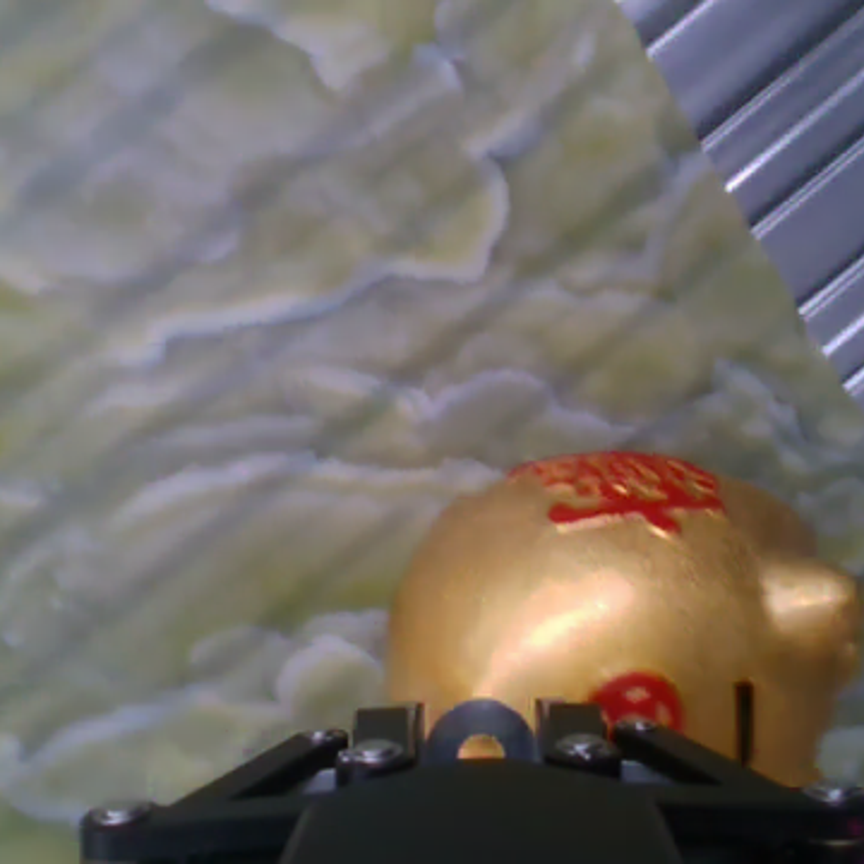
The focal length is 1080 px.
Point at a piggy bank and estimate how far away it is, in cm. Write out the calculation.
Pixel: (618, 584)
Endpoints: (412, 564), (858, 644)
Apparent span = sqrt((858 - 412)^2 + (644 - 564)^2) = 453 px
True span ≈ 13.8 cm
Distance from the camera = focal length * true span / apparent span = 1080 * 13.8 / 453 = 32.9 cm
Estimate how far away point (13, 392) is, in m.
0.34
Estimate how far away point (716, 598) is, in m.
0.31
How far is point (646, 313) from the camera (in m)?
0.40
